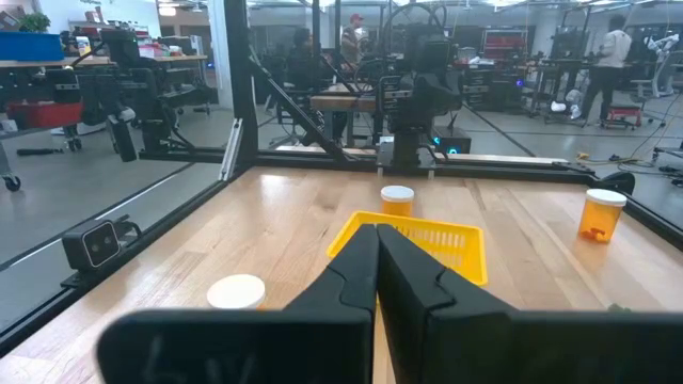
Question: Sweeping sideways from the photo's centre, which direction gets you to the round white cap seen at (236, 292) before you hit the edge, right or left?
Answer: left

Question: During a left-to-right gripper sweep in the camera's view, is the round white cap seen at (236, 292) reached after or before the gripper's present spot?
Answer: before

